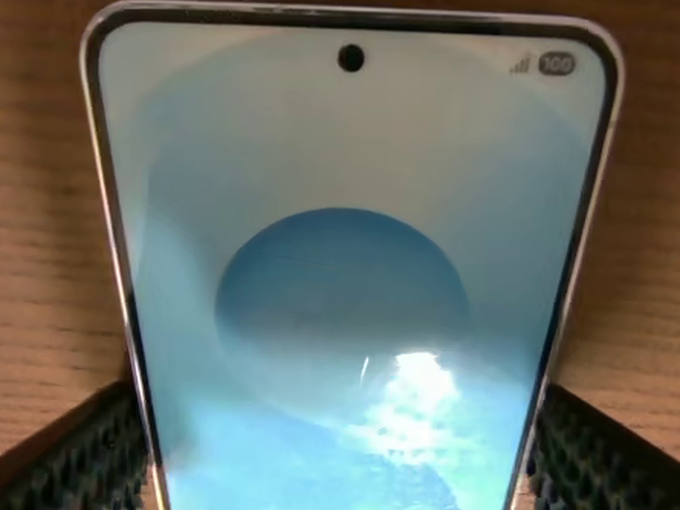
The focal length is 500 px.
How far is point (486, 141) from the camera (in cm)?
6.8
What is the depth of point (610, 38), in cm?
6.9
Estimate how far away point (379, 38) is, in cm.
6.4
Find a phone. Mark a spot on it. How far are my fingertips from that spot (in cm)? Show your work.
Where the fingertips would meet: pixel (342, 411), depth ≈ 9.5 cm
Phone: pixel (352, 150), depth ≈ 6.9 cm
Ahead = object depth - fingertip depth = 6.9 - 9.5 = -2.6 cm
Right of the fingertips ≈ 0.2 cm
Down from the fingertips ≈ -4.5 cm
Straight-line distance = sqrt(ahead^2 + right^2 + down^2) = sqrt((-2.6)^2 + 0.2^2 + (-4.5)^2) = 5.2 cm
